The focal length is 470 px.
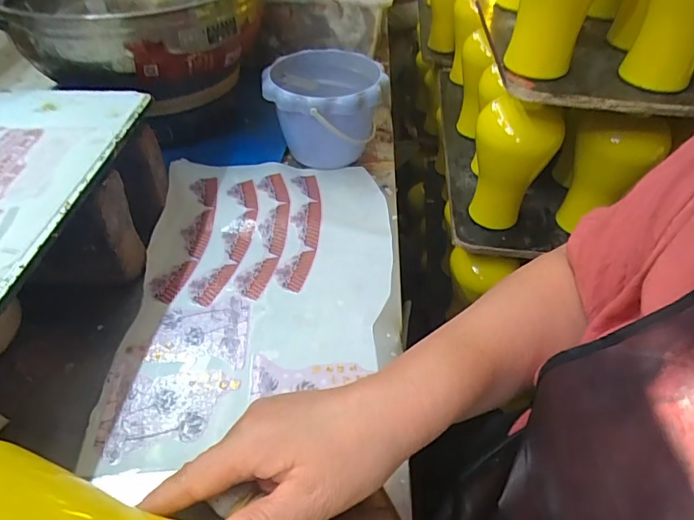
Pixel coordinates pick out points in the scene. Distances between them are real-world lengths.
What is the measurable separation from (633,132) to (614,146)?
2.4 centimetres

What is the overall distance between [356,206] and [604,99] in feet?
0.953

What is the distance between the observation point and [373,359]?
0.429 m

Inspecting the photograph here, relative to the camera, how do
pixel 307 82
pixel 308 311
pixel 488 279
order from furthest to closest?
pixel 488 279, pixel 307 82, pixel 308 311

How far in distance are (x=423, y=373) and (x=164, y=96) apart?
49.1cm

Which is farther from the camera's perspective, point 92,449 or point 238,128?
point 238,128

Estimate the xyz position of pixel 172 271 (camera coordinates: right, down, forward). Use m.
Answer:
(-0.188, 0.012, 0.510)

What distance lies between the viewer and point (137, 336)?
0.445 metres

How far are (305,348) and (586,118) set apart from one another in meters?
0.453

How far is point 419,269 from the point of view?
1.212 m

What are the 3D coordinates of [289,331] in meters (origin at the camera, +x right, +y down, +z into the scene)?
(-0.054, 0.068, 0.453)

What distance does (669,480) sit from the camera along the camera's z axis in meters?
0.180

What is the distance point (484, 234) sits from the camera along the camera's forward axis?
678 mm

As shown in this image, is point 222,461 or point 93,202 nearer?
point 222,461

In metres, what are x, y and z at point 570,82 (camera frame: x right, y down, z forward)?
(0.232, -0.184, 0.492)

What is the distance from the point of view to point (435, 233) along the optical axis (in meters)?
1.177

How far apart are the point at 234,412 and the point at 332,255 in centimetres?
20.2

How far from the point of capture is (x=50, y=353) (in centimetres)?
42.9

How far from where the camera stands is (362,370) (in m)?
0.422

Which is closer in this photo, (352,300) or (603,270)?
(603,270)

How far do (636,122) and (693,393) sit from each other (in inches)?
18.50

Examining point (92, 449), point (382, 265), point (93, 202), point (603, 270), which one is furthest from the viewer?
point (382, 265)

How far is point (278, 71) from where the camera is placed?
0.637m
